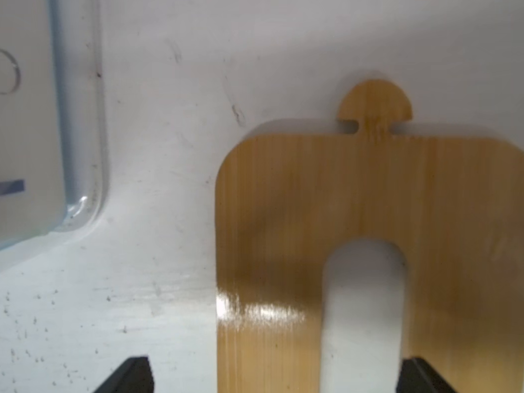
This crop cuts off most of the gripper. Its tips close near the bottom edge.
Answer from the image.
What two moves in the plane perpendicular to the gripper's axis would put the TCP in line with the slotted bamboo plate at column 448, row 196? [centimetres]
Right 5.7 centimetres / up 3.4 centimetres
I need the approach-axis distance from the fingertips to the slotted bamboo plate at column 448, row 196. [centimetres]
About 3.5 centimetres
